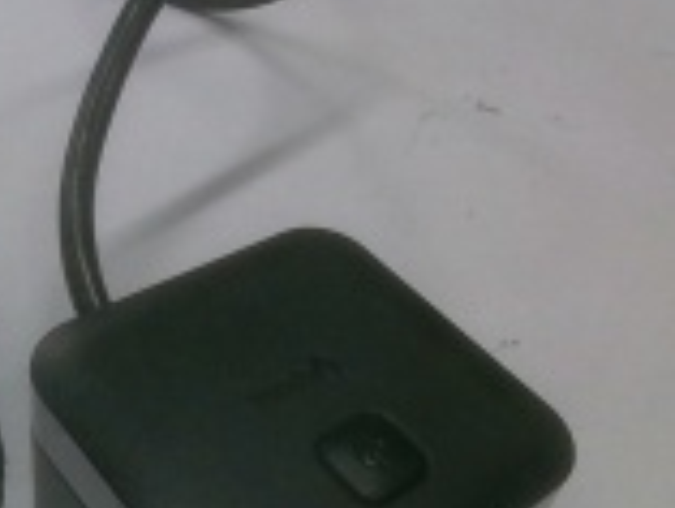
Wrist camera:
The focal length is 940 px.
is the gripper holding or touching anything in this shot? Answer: nothing visible, no gripper in view
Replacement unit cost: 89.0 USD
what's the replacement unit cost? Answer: The replacement unit costs 89.0 USD.
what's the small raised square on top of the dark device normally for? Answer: It looks like a push button, which is normally pressed to switch or control a device.
Calculate the distance from the spot at (492,458) to the spot @ (303,488). Report lengths in cm. Number only. Answer: 2.7
depth of the spot at (427,260)
Report lengths in cm. Number only. Answer: 24.7
Identify whichever of the spot at (612,208) and the spot @ (303,488) lies farther from the camera. Answer: spot at (612,208)
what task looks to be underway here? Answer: No clear task is visible; the view just shows a dark boxy device with a cord or stem on a pale surface.
Range to the spot at (492,458) in cm? Number only. Answer: 12.5
